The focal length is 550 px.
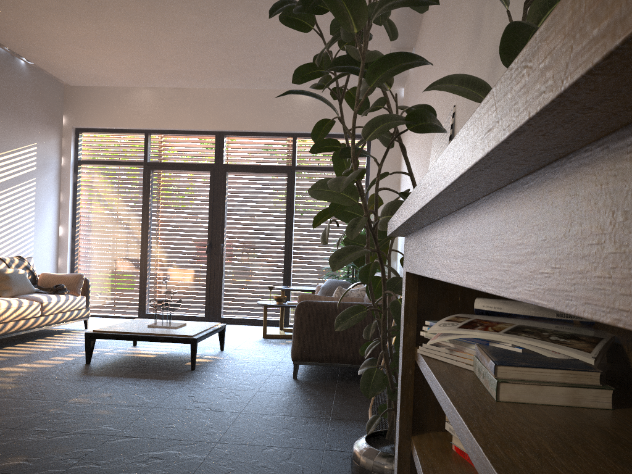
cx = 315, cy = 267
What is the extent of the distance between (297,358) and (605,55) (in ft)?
15.2

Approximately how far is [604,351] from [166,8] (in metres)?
5.43

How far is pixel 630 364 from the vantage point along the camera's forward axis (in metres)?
1.00

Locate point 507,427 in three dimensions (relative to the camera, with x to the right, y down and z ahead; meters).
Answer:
(0.26, 0.22, 0.74)

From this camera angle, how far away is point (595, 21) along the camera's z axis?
7.2 inches

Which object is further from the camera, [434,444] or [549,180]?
[434,444]

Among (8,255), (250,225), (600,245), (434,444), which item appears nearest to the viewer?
(600,245)

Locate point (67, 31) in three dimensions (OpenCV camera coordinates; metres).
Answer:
(-2.72, -2.57, 5.98)

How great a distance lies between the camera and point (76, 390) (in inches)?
160

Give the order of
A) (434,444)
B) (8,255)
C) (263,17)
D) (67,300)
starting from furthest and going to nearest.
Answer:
(8,255)
(67,300)
(263,17)
(434,444)

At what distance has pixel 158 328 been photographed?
5330 millimetres

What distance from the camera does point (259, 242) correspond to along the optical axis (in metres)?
8.31

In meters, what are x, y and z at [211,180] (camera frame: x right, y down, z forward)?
(-1.58, -1.31, 8.28)

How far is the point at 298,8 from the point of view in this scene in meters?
1.88

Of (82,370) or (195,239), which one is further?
(195,239)

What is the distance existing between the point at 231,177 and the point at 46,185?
267cm

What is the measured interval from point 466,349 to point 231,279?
24.2 ft

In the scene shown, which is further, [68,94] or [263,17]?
[68,94]

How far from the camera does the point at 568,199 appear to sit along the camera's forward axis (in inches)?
12.6

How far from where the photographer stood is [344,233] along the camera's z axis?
218cm

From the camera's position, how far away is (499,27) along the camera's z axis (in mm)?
2269

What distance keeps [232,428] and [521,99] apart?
131 inches

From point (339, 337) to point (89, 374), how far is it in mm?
2139
